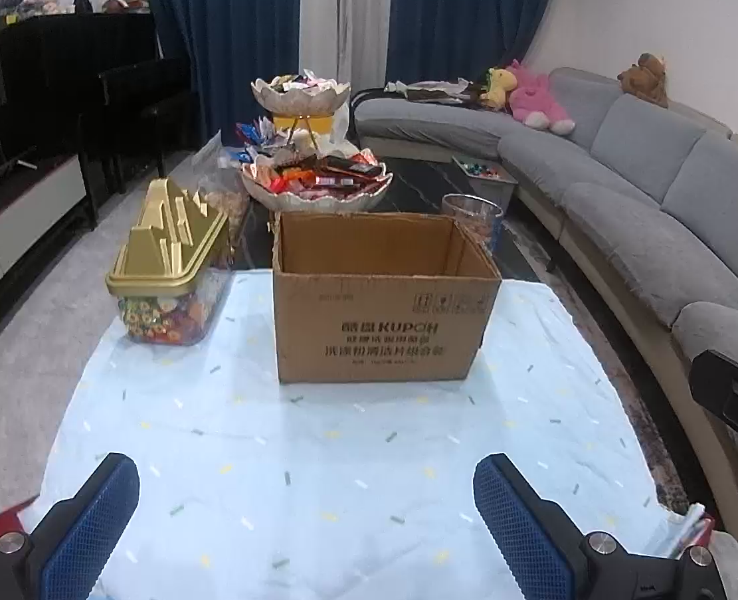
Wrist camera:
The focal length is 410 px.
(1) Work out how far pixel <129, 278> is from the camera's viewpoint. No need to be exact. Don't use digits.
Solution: forty-three centimetres
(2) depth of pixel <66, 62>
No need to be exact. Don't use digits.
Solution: one hundred thirty centimetres
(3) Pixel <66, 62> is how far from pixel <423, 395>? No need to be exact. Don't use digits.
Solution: two hundred eleven centimetres
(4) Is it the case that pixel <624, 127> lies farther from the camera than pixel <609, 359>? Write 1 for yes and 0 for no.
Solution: 1
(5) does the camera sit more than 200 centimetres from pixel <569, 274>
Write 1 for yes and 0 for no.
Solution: 0
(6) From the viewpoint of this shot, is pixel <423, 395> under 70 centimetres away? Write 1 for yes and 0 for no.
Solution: 1
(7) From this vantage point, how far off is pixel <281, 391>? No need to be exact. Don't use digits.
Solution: forty-five centimetres
